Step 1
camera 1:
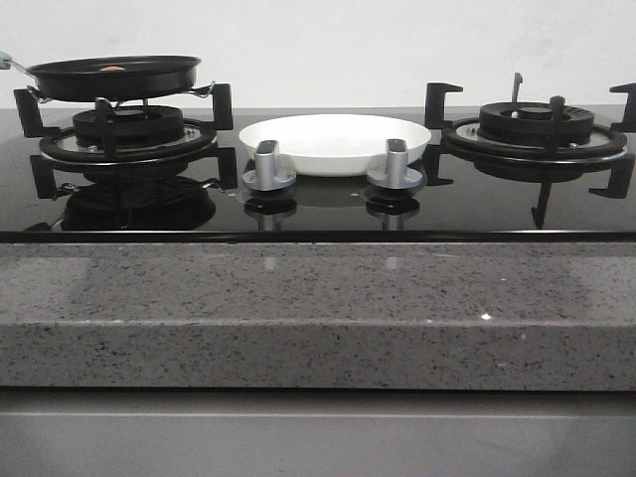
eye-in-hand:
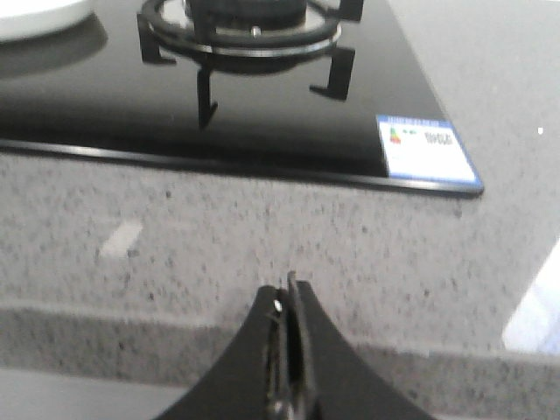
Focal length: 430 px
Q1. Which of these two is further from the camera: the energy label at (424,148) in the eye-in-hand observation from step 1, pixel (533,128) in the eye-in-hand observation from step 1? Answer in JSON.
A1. {"answer": "pixel (533,128) in the eye-in-hand observation from step 1"}

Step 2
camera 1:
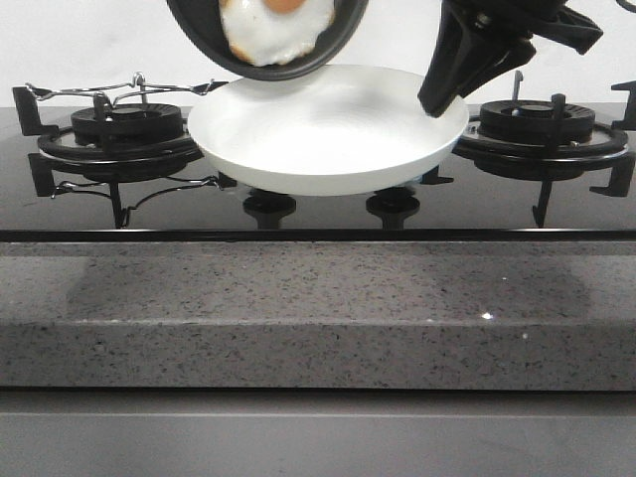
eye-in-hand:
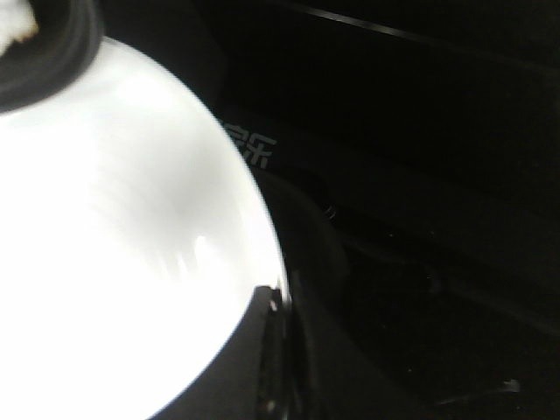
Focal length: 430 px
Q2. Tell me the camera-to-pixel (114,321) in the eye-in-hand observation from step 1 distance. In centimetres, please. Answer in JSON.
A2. {"answer_cm": 15.2}

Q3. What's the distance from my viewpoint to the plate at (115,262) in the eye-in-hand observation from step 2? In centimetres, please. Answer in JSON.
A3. {"answer_cm": 15.9}

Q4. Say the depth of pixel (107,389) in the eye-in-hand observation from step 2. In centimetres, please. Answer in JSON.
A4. {"answer_cm": 16.0}

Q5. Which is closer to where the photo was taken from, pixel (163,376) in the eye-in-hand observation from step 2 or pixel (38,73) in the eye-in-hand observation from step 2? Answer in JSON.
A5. {"answer": "pixel (38,73) in the eye-in-hand observation from step 2"}

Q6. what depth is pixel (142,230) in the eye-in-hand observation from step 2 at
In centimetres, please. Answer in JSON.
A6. {"answer_cm": 15.7}

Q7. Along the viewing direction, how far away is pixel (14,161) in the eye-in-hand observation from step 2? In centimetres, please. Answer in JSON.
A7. {"answer_cm": 15.5}

